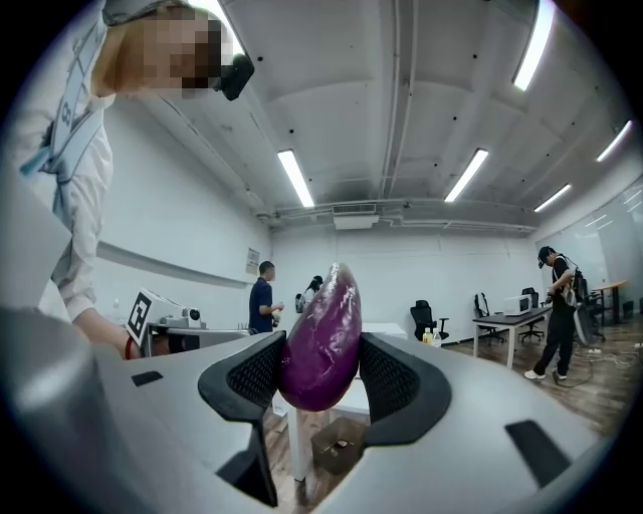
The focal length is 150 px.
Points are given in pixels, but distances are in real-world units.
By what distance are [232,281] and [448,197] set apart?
4.32 meters

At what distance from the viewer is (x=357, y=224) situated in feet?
10.99

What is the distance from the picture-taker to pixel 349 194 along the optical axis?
3.20m

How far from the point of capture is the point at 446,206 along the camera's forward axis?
315.7 cm

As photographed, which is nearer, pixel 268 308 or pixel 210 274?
pixel 268 308

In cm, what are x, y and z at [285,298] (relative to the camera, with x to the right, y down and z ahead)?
(-89.8, 100.3, 360.5)

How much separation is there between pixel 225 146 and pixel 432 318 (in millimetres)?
5101

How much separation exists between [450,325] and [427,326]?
32.76 inches

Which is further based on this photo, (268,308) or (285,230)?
(285,230)

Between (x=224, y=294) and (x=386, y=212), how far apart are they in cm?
367.5

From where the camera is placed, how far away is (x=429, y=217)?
324.6 cm

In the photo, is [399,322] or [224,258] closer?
[224,258]

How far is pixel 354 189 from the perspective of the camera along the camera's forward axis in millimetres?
3040

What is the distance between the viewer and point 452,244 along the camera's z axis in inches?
122.15

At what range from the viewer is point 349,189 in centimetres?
304.1

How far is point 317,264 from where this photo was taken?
3.67 meters

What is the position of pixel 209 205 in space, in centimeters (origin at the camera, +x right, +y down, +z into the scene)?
(-188.1, -88.1, 211.4)
